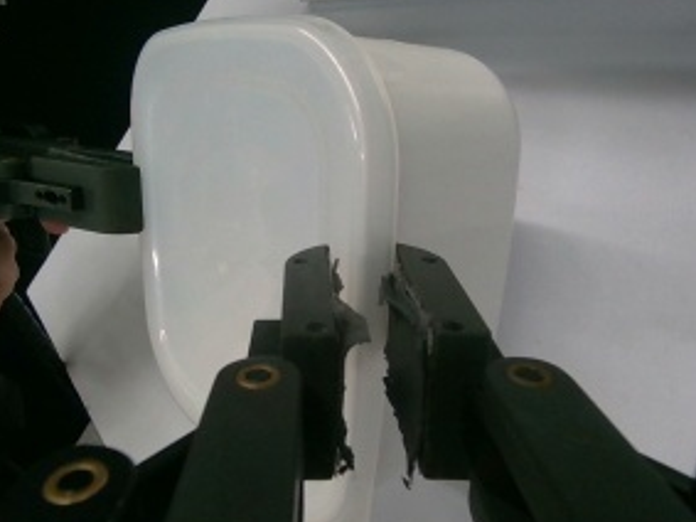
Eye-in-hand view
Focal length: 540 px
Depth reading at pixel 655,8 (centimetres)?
19.2
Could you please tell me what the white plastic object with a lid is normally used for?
It is normally used for storing things, such as food.
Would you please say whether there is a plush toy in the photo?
No, there is no plush toy in the photo.
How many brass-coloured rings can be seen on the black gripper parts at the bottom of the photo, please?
There are three brass-coloured rings visible.
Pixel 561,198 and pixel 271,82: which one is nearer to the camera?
pixel 271,82
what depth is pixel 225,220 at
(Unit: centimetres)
15.8
